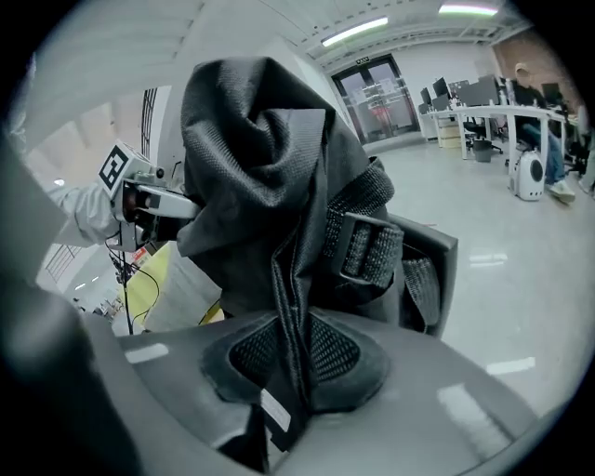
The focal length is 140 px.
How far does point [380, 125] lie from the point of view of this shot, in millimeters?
about 2964 millimeters

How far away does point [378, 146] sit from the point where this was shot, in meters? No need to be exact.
about 3.30 meters

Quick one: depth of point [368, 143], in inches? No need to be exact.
about 135 inches

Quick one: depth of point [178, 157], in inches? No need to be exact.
about 126 inches

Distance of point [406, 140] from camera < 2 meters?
no

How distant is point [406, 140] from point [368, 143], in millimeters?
about 1104 millimeters

